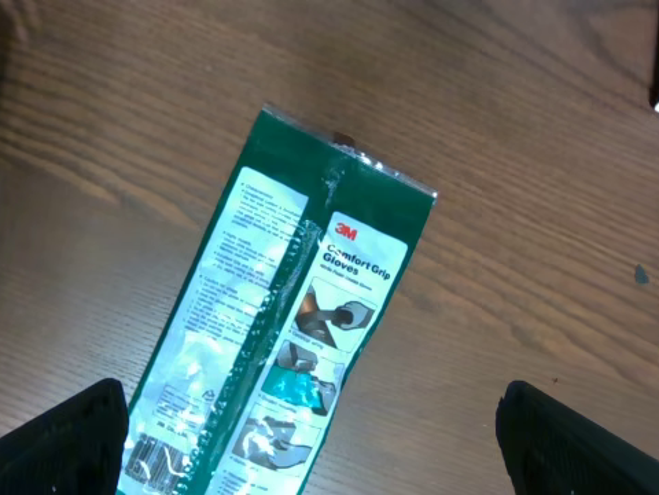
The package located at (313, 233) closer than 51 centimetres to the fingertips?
Yes.
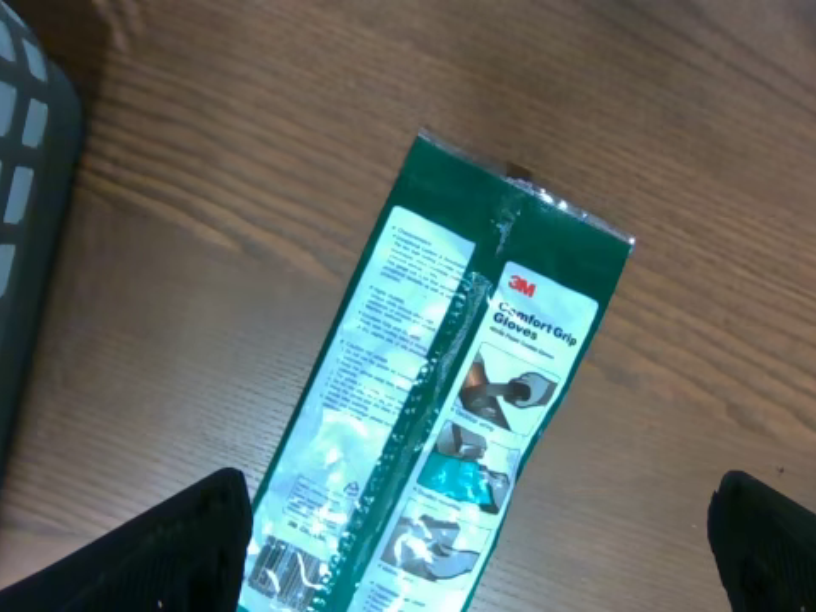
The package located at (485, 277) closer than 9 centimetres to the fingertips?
No.
